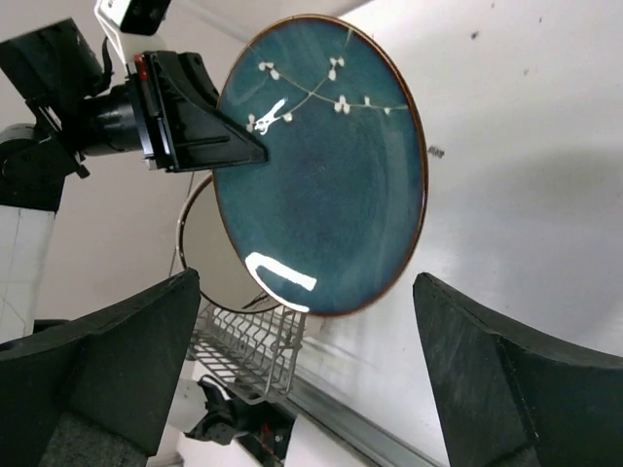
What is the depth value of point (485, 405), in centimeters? 8 cm
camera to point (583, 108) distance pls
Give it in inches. 16 in
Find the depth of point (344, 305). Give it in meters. 0.27 m
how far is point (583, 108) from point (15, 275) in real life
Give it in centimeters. 60 cm
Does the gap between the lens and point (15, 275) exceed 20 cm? yes
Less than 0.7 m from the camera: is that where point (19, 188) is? yes
